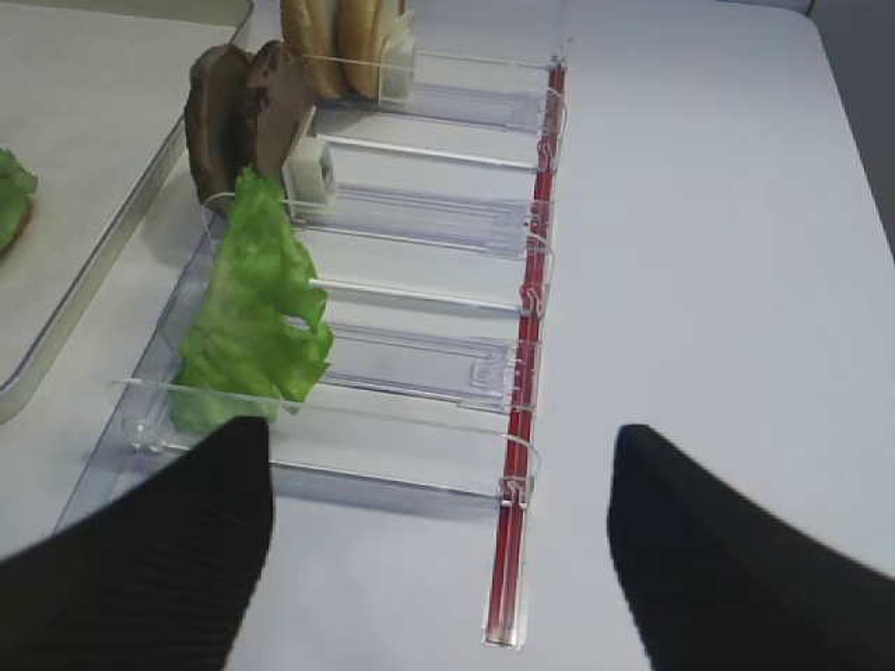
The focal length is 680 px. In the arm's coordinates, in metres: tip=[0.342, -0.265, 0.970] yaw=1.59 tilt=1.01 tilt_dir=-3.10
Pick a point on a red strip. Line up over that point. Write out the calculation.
Red strip: at (511, 527)
Where the gripper would land: (458, 648)
Error right in the picture: about 0.022 m
Error up in the picture: about 0.047 m
Picture right, in the arm's axes = (cos(yaw), sin(yaw)) = (cos(1.59), sin(1.59)) = (-0.019, 1.000)
Picture up, in the arm's axes = (-sin(yaw), cos(yaw)) = (-1.000, -0.019)
Move = error right * picture right + error up * picture up = 0.022 * (-0.019, 1.000) + 0.047 * (-1.000, -0.019) = (-0.047, 0.021) m
Target = tip + move = (0.342, -0.265) + (-0.047, 0.021) = (0.295, -0.244) m
Distance to move = sqrt((-0.047)^2 + 0.021^2) = 0.051 m
Lined up already (within 0.02 m)? 0.051 >= 0.02, so no
